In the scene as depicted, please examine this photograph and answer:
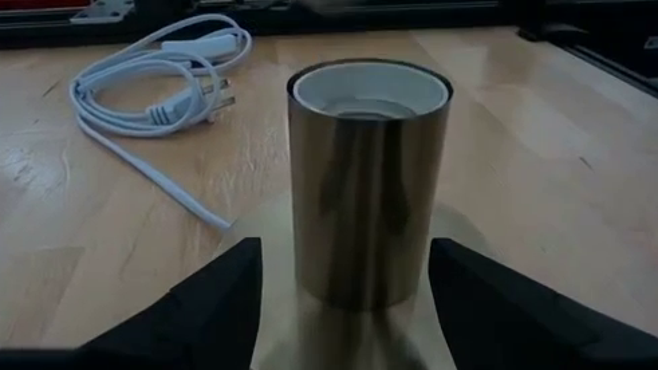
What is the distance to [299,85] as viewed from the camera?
0.109m

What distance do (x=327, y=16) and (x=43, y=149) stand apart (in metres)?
0.283

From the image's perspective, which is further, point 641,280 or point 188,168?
point 188,168

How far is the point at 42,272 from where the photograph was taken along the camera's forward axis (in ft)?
0.520

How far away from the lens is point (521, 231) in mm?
182

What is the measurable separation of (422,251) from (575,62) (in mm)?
304

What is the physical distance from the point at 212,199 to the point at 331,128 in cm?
11.5

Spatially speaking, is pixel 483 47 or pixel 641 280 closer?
pixel 641 280

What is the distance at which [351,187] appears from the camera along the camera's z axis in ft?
0.349

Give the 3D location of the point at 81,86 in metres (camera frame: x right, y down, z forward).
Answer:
(-0.166, -0.066, 0.279)

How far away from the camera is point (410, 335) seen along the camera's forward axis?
0.412 feet

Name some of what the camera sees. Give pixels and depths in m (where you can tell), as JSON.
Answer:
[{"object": "socket", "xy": [367, 184], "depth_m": 0.105}, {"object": "coiled cord", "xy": [157, 81]}]

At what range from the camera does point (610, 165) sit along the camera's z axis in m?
0.225

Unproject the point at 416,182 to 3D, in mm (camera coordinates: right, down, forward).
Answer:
(21, -1, 109)

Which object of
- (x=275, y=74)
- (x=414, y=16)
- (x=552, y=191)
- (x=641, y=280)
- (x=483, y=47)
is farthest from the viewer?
(x=414, y=16)

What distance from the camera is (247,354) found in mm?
88

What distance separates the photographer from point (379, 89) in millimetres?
117

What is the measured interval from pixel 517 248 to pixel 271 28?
32.8cm
